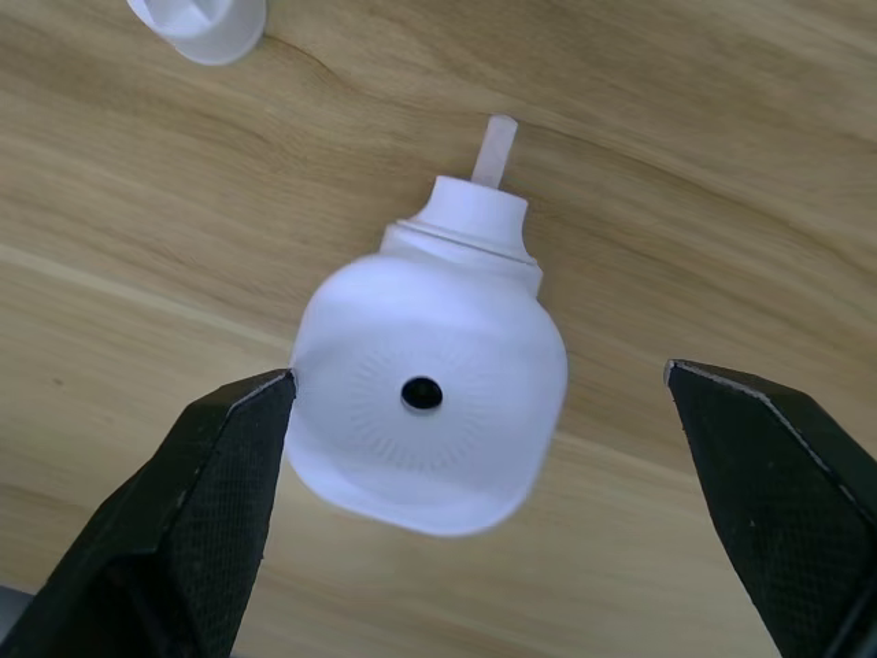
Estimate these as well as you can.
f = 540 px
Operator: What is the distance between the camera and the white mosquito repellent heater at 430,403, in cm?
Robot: 10.1 cm
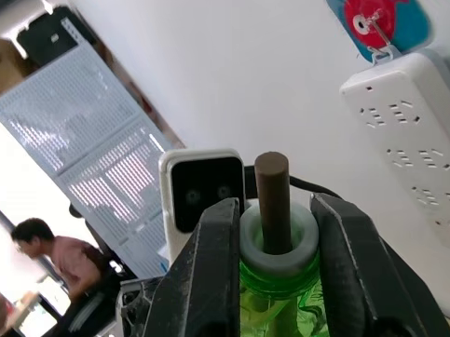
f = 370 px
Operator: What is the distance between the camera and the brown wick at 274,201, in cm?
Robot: 8.2 cm
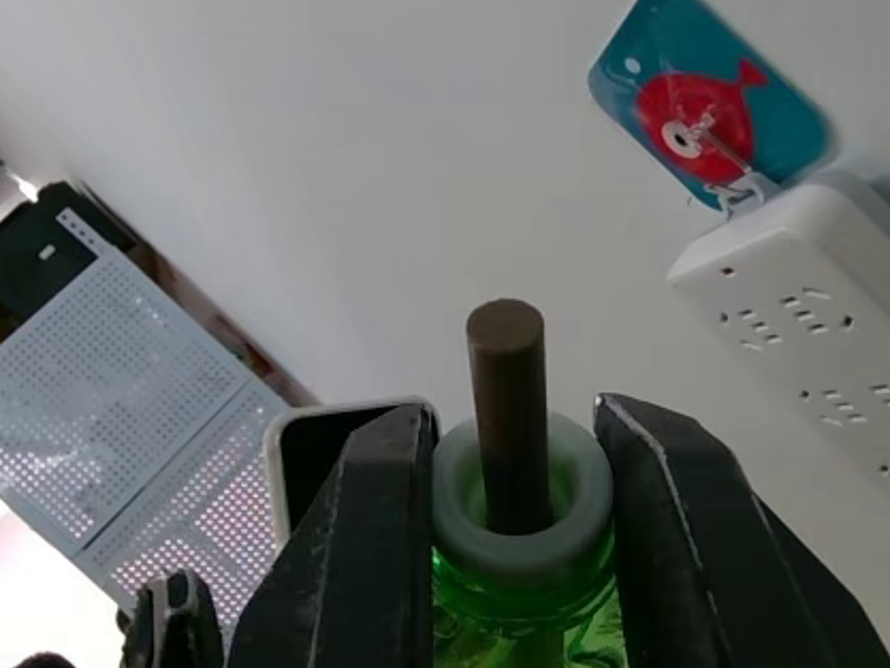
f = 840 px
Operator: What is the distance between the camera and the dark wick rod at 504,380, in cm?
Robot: 7.9 cm
